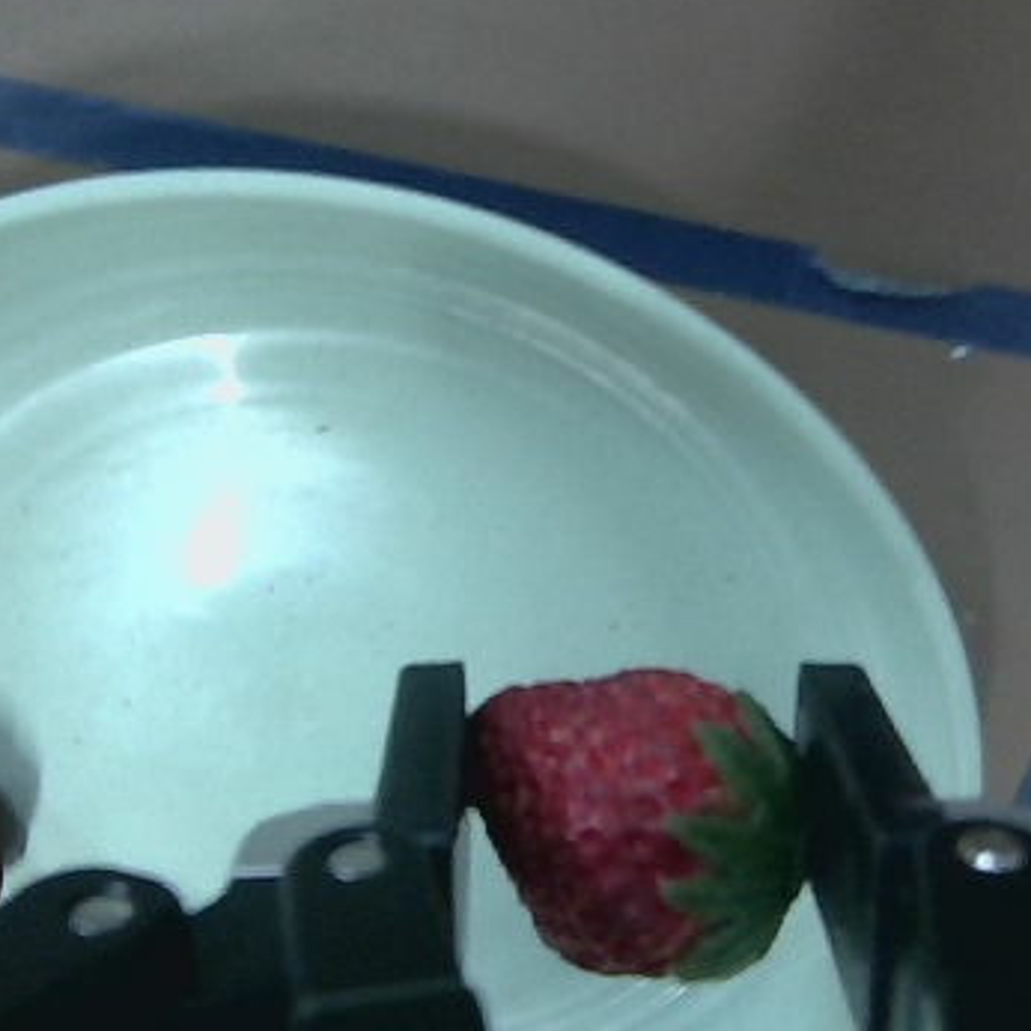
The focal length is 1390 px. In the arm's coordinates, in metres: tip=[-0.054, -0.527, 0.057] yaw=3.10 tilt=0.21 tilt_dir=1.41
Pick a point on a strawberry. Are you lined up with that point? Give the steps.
Strawberry: at (636, 823)
Spot straight below the gripper: (637, 745)
Error right in the picture ≈ -0.001 m
Error up in the picture ≈ 0.010 m (as if seen from straight overhead; perspective puts the point's pixel below the landing spot)
Picture right, in the arm's axes = (cos(yaw), sin(yaw)) = (cos(3.10), sin(3.10)) = (-0.999, 0.042)
Picture up, in the arm's axes = (-sin(yaw), cos(yaw)) = (-0.042, -0.999)
Move = error right × picture right + error up × picture up = -0.001 × (-0.999, 0.042) + 0.010 × (-0.042, -0.999) = (0.001, -0.010) m
Target = tip + move = (-0.054, -0.527) + (0.001, -0.010) = (-0.053, -0.537) m
Length of the move = √(0.001² + (-0.010)²) = 0.010 m
Lined up (within 0.02 m)? 0.010 < 0.02, so yes
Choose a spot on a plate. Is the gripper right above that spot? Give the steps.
Plate: at (305, 564)
Spot straight below the gripper: (637, 745)
Error right in the picture ≈ -0.049 m
Error up in the picture ≈ -0.005 m (as if seen from straight overhead; perspective puts the point's pixel above the landing spot)
Picture right, in the arm's axes = (cos(yaw), sin(yaw)) = (cos(3.10), sin(3.10)) = (-0.999, 0.042)
Picture up, in the arm's axes = (-sin(yaw), cos(yaw)) = (-0.042, -0.999)
Move = error right × picture right + error up × picture up = -0.049 × (-0.999, 0.042) + (-0.005) × (-0.042, -0.999) = (0.049, 0.003) m
Target = tip + move = (-0.054, -0.527) + (0.049, 0.003) = (-0.005, -0.524) m
Length of the move = √(0.049² + 0.003²) = 0.049 m
Lined up (within 0.02 m)? 0.049 ≥ 0.02, so no
